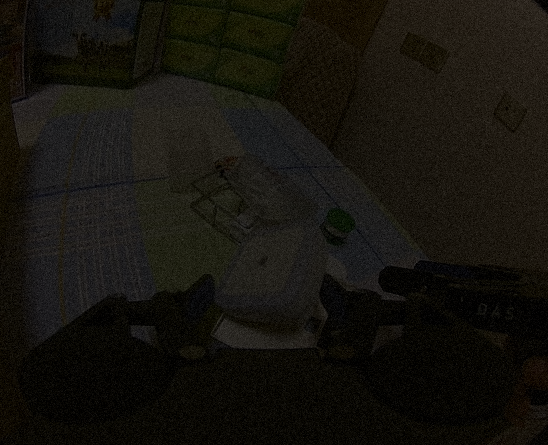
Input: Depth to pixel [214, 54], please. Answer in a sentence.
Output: That's 0.432m.
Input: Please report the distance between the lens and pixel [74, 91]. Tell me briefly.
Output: Roughly 0.326m.
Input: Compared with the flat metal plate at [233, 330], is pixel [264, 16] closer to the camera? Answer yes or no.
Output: no
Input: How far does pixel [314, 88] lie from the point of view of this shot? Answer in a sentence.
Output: The depth is 0.722m.
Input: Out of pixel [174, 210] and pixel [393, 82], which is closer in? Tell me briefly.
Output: Pixel [174, 210], I think.
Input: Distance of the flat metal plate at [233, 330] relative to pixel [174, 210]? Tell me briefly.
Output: Around 0.124m.
